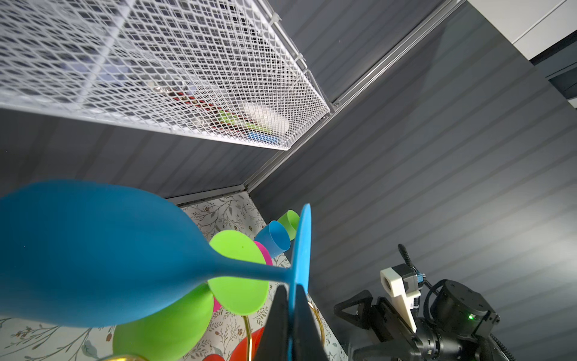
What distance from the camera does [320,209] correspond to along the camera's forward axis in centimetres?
80.6

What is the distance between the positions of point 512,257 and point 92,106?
947 mm

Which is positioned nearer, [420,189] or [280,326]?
[280,326]

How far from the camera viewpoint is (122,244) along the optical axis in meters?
0.10

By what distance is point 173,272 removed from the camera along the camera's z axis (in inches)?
4.19

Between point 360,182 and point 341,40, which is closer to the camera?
point 341,40

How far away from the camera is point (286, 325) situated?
2.74 inches

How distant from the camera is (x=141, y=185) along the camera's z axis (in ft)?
1.45

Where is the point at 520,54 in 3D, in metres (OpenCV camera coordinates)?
(0.643, -0.326, 0.559)

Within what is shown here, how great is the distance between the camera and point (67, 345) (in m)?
0.28

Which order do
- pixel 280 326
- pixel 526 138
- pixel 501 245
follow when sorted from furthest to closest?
pixel 501 245 > pixel 526 138 > pixel 280 326

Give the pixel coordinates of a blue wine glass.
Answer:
(93,250)

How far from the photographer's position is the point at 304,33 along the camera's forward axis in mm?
355

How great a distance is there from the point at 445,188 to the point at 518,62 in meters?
0.37

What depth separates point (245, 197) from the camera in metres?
0.82

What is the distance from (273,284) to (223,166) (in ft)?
1.28

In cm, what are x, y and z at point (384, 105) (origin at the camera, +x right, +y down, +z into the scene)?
(32.9, -24.3, 69.5)

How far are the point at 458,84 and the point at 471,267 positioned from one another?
0.53 meters
